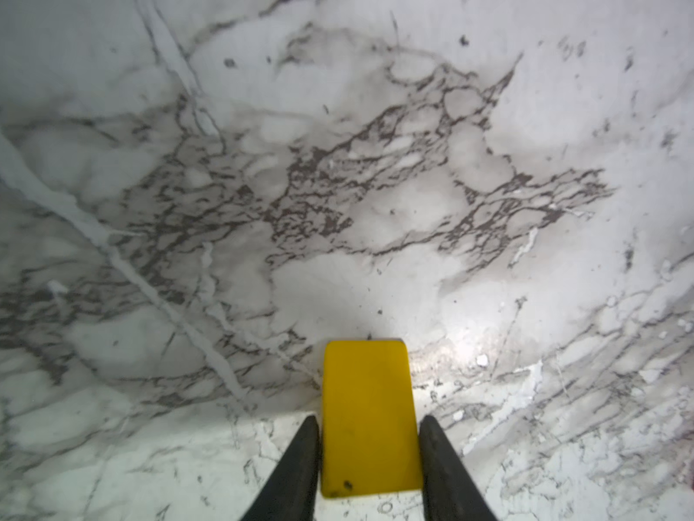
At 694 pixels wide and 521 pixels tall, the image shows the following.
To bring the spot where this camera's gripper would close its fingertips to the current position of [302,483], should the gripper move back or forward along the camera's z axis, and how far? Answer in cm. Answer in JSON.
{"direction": "back", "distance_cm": 2.4}

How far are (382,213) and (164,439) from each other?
0.10 metres

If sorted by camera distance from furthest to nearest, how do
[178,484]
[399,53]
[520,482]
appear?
1. [520,482]
2. [178,484]
3. [399,53]

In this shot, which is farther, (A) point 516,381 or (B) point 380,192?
(A) point 516,381

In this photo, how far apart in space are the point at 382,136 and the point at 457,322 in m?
0.07

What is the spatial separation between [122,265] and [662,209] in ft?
0.62

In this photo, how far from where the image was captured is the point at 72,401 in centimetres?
9.4

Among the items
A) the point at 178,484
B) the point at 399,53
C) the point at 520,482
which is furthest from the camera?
the point at 520,482

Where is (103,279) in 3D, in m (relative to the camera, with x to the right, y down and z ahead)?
(-0.069, 0.005, 0.088)

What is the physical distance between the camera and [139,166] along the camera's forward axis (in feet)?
0.27

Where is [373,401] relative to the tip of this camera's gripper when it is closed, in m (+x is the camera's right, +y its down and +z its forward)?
(0.003, -0.012, -0.003)

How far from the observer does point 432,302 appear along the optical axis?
0.10m

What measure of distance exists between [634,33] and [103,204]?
170 millimetres

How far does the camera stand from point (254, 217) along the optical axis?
3.52 inches

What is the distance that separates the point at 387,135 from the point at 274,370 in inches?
3.17

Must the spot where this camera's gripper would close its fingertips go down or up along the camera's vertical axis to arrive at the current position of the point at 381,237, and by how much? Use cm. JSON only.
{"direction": "up", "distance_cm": 6.0}

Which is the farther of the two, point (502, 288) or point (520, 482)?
point (520, 482)

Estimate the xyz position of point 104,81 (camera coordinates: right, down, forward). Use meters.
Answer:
(-0.060, -0.042, 0.079)

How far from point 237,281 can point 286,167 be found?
36 millimetres

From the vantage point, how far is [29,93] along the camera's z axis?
0.254 feet

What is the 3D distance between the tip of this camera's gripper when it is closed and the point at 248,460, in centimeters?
4.6

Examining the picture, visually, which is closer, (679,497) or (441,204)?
(441,204)

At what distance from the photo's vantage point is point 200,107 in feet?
0.27

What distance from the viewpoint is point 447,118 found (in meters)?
0.09

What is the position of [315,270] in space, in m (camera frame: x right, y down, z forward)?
(-0.010, 0.003, 0.095)

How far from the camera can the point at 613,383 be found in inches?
4.77

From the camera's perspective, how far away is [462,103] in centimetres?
8.9
